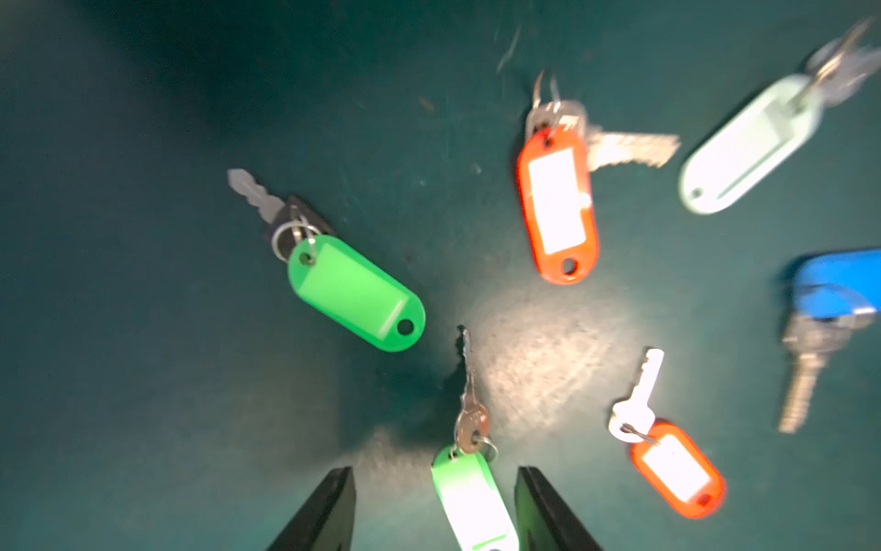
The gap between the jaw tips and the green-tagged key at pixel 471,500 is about 33 mm.
